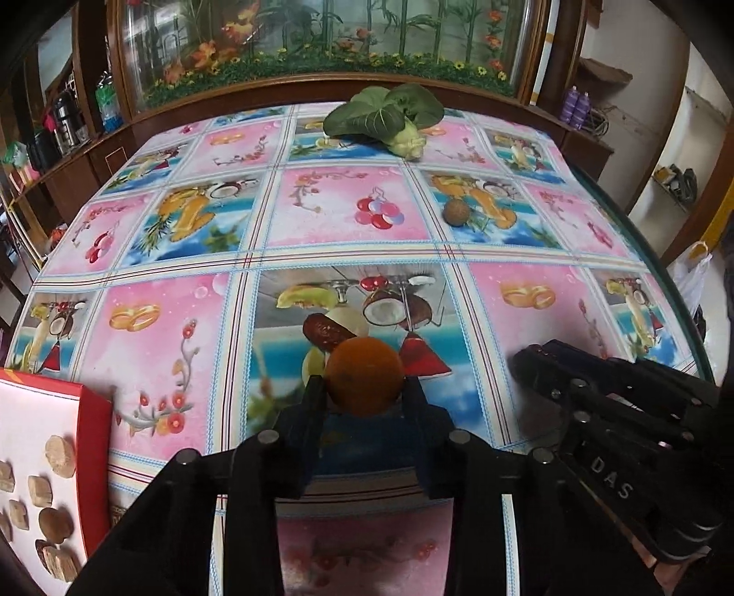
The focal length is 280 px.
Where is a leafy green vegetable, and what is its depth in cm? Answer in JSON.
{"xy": [386, 117], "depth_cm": 25.3}
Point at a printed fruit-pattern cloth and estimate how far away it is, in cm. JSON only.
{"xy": [349, 216], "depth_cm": 21.3}
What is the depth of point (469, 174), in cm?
27.7
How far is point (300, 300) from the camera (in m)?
0.164
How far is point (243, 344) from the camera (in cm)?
14.5
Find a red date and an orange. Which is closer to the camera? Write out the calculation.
Red date: at (324, 331), depth: about 14.8 cm
Orange: at (365, 383), depth: about 10.7 cm
Comparison: 10.7 < 14.8
Answer: orange
